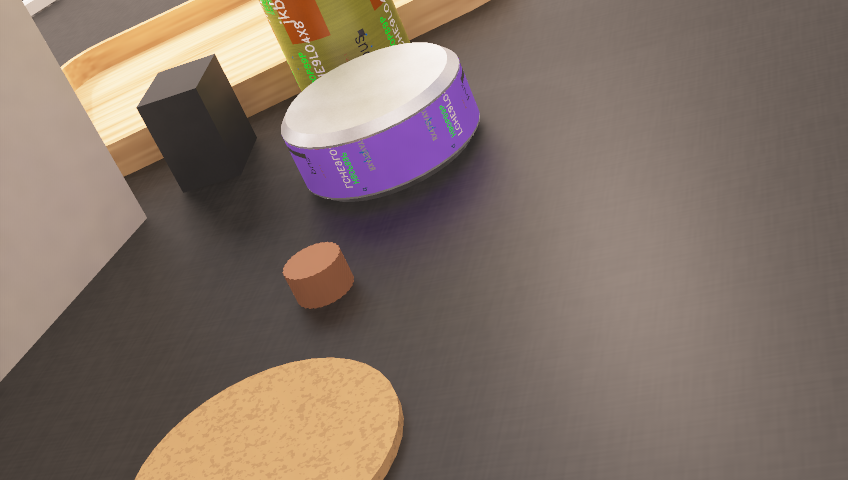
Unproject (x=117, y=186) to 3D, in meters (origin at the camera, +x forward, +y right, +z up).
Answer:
(0.592, -0.146, 0.025)

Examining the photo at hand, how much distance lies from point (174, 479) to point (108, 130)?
0.363 meters

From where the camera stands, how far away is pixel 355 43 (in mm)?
599

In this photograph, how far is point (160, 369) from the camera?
481mm

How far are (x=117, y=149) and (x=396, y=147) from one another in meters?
0.207

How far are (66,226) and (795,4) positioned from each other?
0.337m

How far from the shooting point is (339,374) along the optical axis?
0.424 metres

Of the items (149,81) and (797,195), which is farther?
(149,81)

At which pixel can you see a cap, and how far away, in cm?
(318,275), 46.8 cm

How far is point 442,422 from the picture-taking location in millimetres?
388

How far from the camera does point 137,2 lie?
37.86 inches

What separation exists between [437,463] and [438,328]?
7.0 centimetres

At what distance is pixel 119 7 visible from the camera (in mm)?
969

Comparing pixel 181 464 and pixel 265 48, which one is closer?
pixel 181 464

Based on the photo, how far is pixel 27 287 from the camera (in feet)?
1.768

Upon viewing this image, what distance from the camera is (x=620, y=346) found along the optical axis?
1.269 ft

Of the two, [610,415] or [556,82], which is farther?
[556,82]

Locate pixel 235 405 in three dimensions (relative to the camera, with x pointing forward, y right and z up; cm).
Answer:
(43.2, -6.6, -5.8)
